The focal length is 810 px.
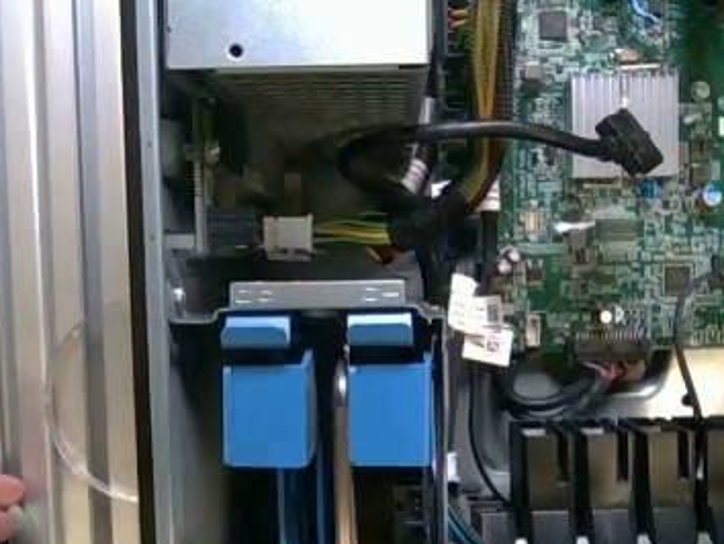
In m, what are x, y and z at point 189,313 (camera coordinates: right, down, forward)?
(-0.049, 0.012, 0.233)

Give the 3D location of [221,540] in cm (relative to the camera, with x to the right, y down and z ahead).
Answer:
(-4.5, 8.7, 25.8)

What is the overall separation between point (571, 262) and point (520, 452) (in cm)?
10.1

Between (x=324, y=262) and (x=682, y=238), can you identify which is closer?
(x=324, y=262)

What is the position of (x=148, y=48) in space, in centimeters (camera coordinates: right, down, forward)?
(-5.0, -5.2, 19.3)

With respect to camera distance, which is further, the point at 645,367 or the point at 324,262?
the point at 645,367

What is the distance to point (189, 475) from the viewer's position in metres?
0.22

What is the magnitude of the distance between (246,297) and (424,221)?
3.43 inches

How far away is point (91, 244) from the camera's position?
37.4 centimetres

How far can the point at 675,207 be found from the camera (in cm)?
33.8

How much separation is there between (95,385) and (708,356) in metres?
0.28

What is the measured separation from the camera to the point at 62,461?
0.37 m

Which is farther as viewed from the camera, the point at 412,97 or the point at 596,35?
the point at 596,35

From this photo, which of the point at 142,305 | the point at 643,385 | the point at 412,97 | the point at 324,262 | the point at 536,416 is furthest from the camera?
the point at 643,385

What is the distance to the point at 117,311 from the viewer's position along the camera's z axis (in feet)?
1.22

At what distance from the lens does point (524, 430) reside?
0.909 ft

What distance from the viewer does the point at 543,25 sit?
339mm

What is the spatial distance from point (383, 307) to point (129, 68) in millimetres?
83

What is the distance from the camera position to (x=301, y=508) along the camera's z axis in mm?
229

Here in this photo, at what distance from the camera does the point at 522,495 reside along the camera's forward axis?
0.27m

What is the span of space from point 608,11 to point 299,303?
0.21 m

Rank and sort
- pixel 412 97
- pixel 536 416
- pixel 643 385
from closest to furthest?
pixel 412 97
pixel 536 416
pixel 643 385

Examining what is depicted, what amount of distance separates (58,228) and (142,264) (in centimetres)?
20.2
